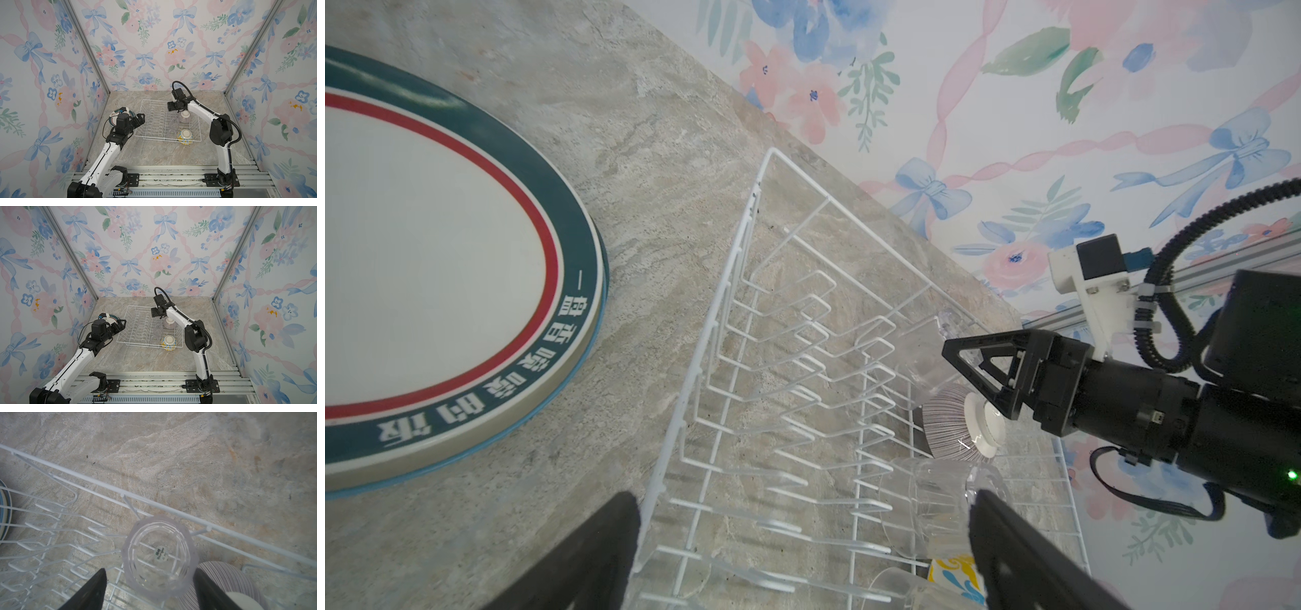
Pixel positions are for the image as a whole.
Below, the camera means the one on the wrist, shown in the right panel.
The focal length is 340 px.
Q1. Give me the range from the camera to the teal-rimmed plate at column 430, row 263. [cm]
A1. 18.4 centimetres

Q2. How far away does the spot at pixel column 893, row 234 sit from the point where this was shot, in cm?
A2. 57.4 centimetres

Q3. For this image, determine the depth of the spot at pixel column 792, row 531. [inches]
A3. 11.2 inches

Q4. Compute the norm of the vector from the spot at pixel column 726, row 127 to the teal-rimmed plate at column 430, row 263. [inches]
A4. 12.3 inches

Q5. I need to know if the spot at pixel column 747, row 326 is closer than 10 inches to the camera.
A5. Nope

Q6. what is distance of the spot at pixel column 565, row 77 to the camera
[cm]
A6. 30.5 centimetres

